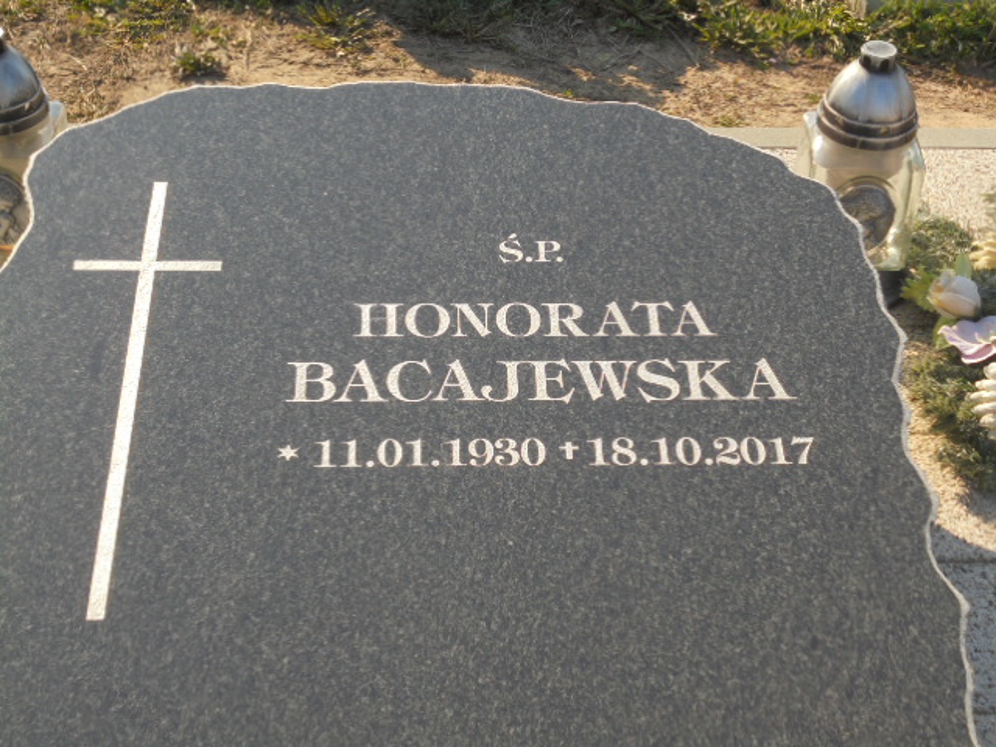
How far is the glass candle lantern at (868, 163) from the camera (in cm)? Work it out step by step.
Opposite edges: (885, 41), (885, 287)
Actual span ≈ 27.3 cm
Span in the image = 287 - 41 = 246 px
Focal length ≈ 1840 px
Depth = focal length × actual span / span in the image = 1840 × 27.3 / 246 = 204.2 cm
